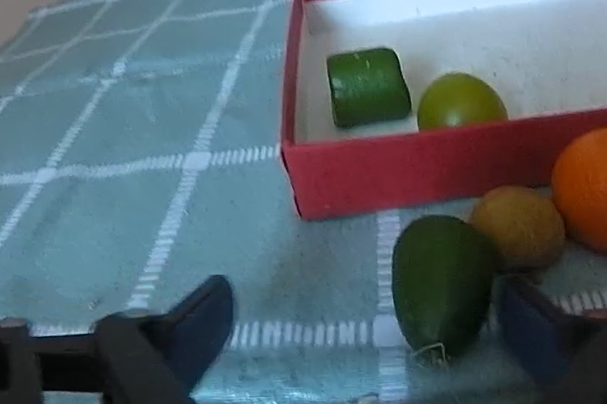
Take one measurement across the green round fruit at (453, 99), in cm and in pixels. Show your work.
Real size ≈ 3.0 cm
Endpoints: (419, 104), (497, 93)
Size in the image = √((497 − 419)² + (104 − 93)²) = 79 px
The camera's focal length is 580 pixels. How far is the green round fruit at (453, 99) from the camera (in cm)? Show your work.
Depth = focal length × real size / size in the image = 580 × 3.0 / 79 = 22.0 cm
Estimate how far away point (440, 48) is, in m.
0.316
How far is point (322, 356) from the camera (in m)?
0.161
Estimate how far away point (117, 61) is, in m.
0.376
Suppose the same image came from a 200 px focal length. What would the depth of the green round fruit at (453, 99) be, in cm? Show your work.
Depth = focal length × real size / size in the image = 200 × 3.0 / 79 = 7.6 cm
